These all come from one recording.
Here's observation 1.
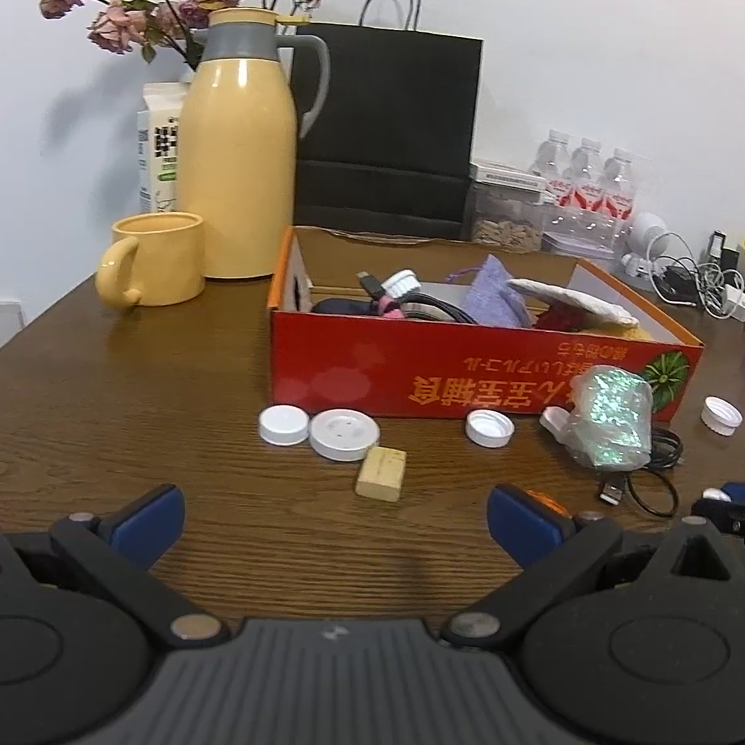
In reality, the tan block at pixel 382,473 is 1 in wide.
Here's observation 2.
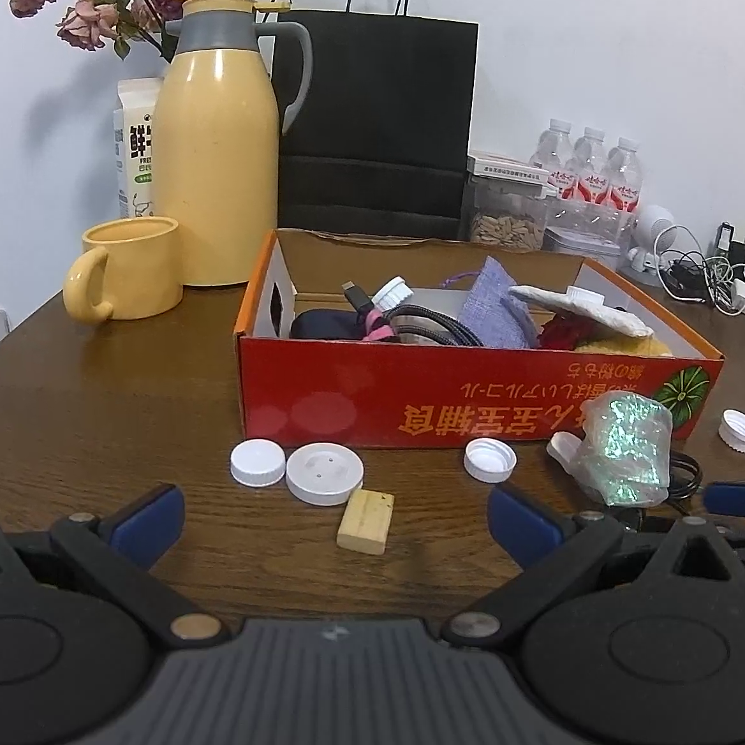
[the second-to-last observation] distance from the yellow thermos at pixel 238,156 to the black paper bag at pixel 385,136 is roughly 9 in
